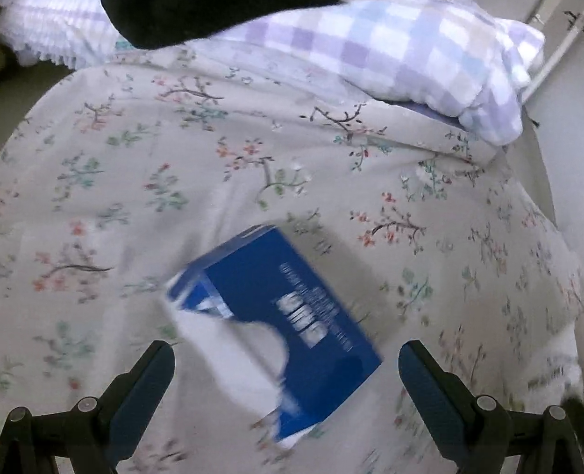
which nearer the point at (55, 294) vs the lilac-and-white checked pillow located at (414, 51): the point at (55, 294)
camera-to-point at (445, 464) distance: 11.8 centimetres
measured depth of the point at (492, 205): 22.0 centimetres
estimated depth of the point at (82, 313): 12.2 centimetres
